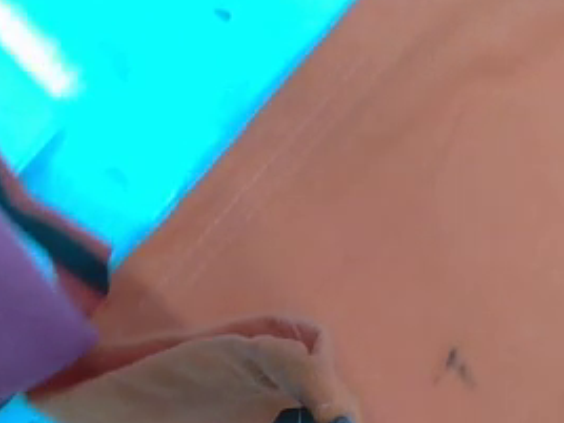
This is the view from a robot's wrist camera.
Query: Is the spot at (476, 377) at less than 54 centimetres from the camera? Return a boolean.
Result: True
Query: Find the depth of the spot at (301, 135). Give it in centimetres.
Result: 23.4 centimetres
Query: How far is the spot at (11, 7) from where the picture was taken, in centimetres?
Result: 21.5 centimetres
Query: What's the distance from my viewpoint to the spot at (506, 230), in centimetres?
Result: 25.2 centimetres
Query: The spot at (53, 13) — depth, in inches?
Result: 8.6 inches
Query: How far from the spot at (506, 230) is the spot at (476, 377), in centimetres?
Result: 4.7 centimetres
